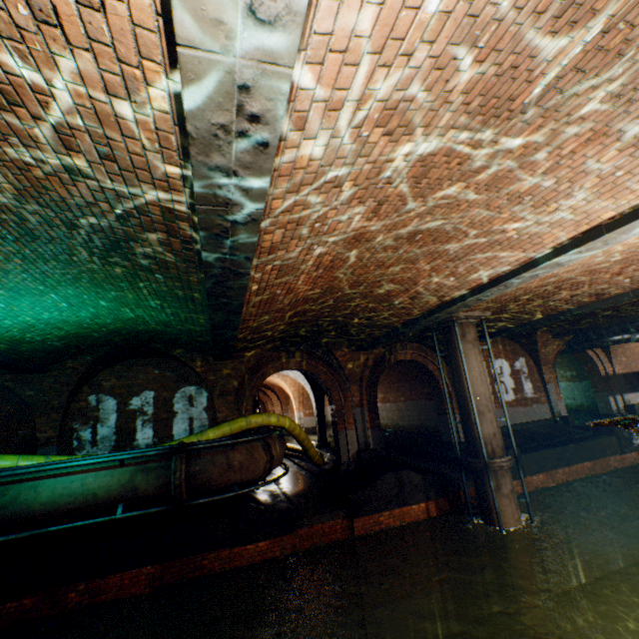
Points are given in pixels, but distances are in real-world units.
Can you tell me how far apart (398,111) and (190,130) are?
152 centimetres

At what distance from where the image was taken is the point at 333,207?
11.3ft

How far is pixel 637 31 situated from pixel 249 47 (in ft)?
8.65

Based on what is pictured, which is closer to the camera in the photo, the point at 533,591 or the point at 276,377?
the point at 533,591

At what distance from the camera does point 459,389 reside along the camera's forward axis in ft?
31.9

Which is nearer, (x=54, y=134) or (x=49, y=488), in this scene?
(x=54, y=134)

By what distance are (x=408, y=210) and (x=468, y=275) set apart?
256 centimetres

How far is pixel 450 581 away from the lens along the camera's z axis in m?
9.60

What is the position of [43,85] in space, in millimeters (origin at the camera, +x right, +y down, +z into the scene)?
(-1658, -1406, 1919)

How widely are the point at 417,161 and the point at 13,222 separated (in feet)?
13.7

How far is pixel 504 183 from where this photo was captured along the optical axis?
3.62m

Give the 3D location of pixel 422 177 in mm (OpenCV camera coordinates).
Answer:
(1084, -1492, 3352)

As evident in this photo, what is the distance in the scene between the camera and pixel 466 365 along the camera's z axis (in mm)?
9641

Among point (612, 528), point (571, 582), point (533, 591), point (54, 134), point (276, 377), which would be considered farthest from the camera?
point (276, 377)

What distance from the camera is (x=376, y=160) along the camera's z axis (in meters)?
2.90

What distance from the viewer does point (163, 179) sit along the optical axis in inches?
102

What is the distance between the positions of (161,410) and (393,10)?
38.0ft

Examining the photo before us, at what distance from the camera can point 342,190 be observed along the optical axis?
10.5ft

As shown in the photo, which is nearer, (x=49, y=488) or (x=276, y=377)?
(x=49, y=488)

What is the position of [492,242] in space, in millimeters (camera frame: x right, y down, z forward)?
(2605, -1164, 4805)

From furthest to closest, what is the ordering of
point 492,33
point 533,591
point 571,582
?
point 571,582, point 533,591, point 492,33

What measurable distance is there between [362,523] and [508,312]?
25.6 feet

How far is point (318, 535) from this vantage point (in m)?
9.09
